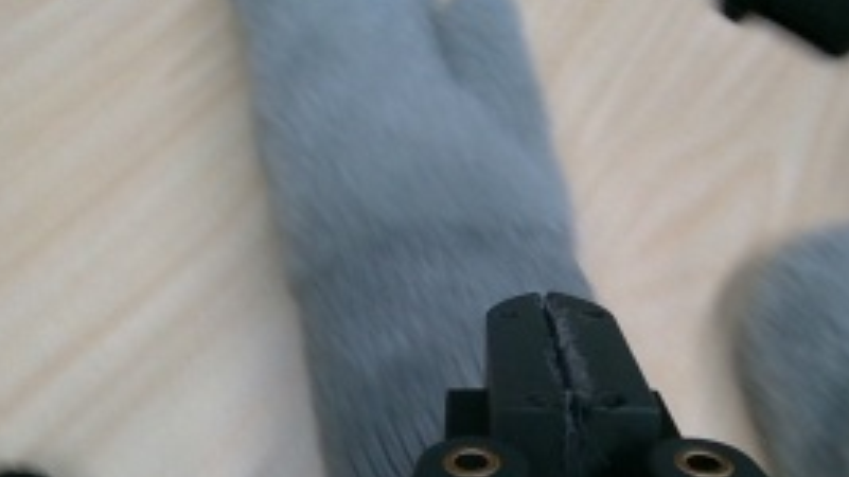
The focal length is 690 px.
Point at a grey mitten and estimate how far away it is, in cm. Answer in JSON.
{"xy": [405, 151], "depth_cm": 18.6}
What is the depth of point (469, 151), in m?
0.189
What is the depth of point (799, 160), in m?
0.243
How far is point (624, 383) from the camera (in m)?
0.084
